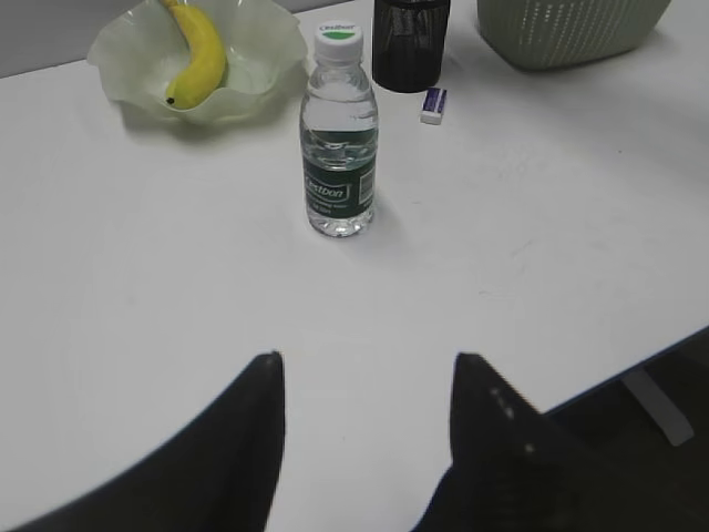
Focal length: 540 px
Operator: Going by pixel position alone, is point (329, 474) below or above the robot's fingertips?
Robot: below
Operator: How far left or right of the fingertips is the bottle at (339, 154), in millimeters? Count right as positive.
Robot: -15
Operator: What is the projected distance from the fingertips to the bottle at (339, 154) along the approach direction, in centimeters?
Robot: 27.9
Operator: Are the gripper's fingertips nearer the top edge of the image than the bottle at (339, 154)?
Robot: no
